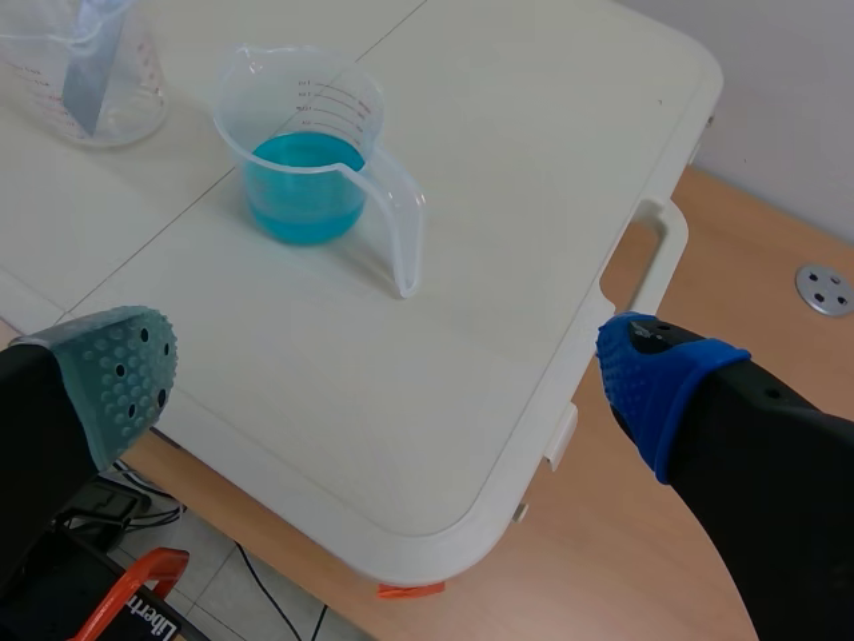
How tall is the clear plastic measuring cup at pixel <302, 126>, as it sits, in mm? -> 85
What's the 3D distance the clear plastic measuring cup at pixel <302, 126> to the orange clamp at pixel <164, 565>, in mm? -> 380
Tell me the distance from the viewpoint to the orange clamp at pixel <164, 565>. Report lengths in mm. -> 441
